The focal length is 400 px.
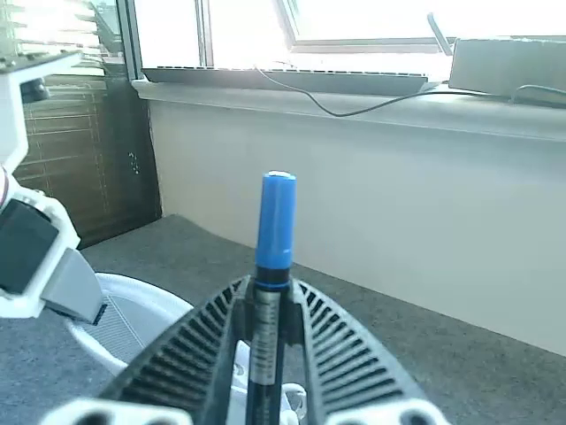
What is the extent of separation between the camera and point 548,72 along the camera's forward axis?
348mm

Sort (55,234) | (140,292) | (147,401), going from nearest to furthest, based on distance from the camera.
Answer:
(147,401) → (55,234) → (140,292)

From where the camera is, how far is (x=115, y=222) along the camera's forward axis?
2.583 ft

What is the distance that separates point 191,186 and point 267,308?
26.55 inches

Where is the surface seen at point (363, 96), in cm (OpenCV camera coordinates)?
(7.9, -13.1, 44.9)

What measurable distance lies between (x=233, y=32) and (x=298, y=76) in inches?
15.28

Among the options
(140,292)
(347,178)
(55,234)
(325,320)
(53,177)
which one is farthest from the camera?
(53,177)

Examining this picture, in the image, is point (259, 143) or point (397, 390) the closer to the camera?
point (397, 390)

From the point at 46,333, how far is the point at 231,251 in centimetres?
28.8

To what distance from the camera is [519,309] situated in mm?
470

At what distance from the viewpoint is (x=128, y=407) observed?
2.91 inches

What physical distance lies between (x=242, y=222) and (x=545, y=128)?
0.475 metres

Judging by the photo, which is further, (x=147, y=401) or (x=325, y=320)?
(x=325, y=320)

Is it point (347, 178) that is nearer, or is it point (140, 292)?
point (140, 292)

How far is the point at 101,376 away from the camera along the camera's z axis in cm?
42.6

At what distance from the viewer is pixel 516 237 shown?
44.4 cm

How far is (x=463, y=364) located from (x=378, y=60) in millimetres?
567

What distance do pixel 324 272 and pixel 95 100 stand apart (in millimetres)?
497

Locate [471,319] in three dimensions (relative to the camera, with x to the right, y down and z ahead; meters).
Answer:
(0.225, 0.134, 0.507)

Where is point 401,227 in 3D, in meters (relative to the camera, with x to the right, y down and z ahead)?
(0.140, 0.020, 0.521)

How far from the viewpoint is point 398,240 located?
52.9 centimetres

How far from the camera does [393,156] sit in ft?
1.608

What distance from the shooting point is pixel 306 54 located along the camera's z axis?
85.8 centimetres
